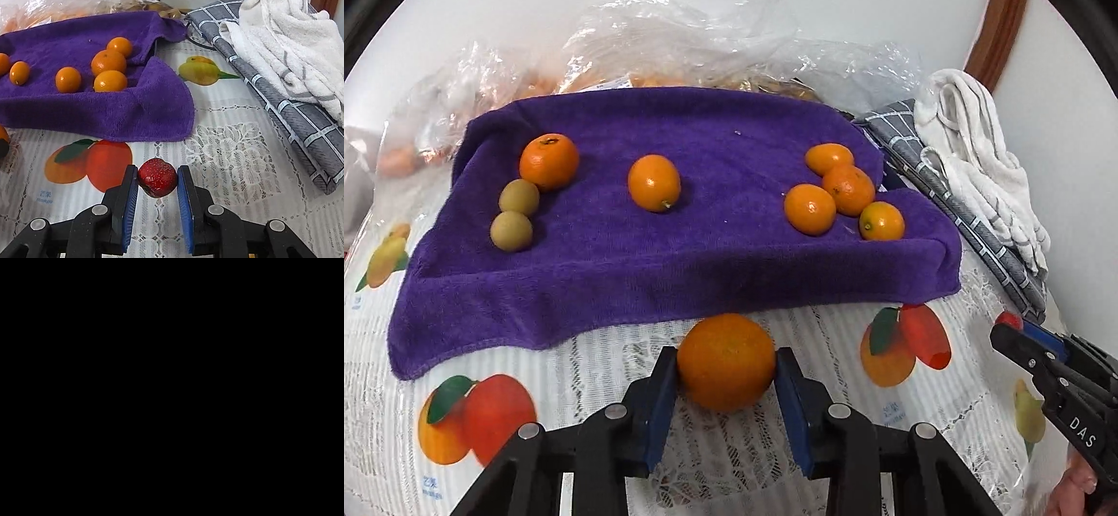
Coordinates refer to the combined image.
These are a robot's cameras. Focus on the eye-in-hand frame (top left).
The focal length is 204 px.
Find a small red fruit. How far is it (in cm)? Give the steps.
Position in the image: (158, 181)
Edge pixels: (145, 161), (169, 193)
Size in the image = √((169 − 145)² + (193 − 161)²) = 40 px
Real size ≈ 2.3 cm
Depth = focal length × real size / size in the image = 204 × 2.3 / 40 = 11.7 cm
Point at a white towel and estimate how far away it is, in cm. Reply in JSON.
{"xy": [302, 40], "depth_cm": 16.4}
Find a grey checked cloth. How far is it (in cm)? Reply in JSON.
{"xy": [319, 126], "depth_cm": 14.7}
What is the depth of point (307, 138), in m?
0.141
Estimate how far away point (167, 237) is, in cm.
12.5
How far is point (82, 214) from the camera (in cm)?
7.4
